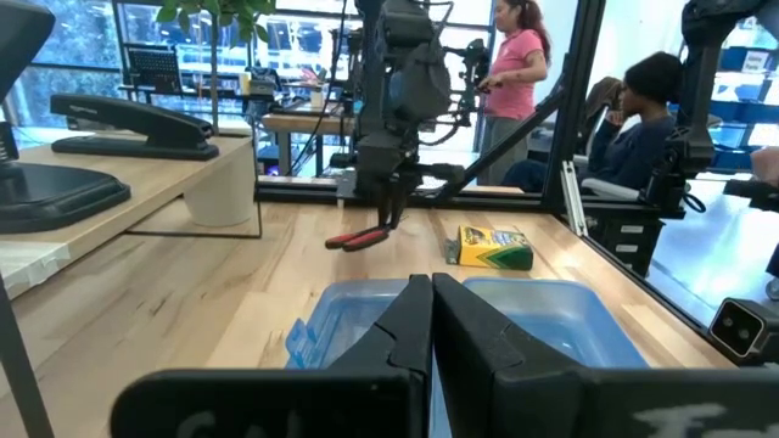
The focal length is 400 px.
Tell me the actual length of the yellow-green crayon box at pixel [485, 248]. Measure in cm. Answer: Roughly 11.9 centimeters at its longest.
The yellow-green crayon box at pixel [485, 248] — depth, in cm? Answer: Estimated at 54.5 centimeters.
